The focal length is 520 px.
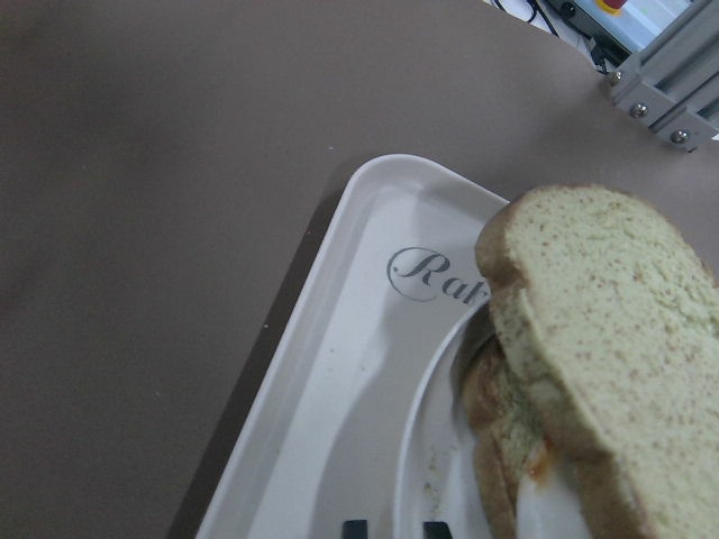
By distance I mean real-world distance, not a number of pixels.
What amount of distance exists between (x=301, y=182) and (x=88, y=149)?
0.265 ft

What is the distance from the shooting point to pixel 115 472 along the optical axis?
0.499 feet

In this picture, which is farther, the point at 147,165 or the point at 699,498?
the point at 147,165

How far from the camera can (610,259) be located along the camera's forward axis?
193 mm

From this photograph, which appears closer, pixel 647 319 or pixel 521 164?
pixel 647 319

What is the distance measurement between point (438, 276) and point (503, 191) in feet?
0.230

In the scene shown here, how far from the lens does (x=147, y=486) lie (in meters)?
0.153

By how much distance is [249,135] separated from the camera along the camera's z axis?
0.221m

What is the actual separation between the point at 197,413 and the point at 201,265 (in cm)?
5.3

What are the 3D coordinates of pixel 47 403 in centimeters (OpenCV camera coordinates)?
(-9.2, 3.9, 15.4)

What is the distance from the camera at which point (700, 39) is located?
0.282m

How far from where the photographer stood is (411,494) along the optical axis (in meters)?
0.169

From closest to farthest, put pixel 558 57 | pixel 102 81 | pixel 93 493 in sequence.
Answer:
pixel 93 493, pixel 102 81, pixel 558 57

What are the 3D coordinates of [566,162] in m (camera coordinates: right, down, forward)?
(0.114, -0.061, 0.289)

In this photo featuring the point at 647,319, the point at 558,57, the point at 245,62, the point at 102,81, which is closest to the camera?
the point at 647,319

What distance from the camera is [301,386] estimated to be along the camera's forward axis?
18.0cm

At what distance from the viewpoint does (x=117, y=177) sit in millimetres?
192

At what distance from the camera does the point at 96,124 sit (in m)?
0.198

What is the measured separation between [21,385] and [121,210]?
0.067 meters

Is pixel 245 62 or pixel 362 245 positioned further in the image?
pixel 245 62

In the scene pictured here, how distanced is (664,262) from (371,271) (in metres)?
0.115

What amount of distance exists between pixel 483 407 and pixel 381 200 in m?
0.096

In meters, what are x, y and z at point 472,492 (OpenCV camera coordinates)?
(0.038, 0.075, 0.177)
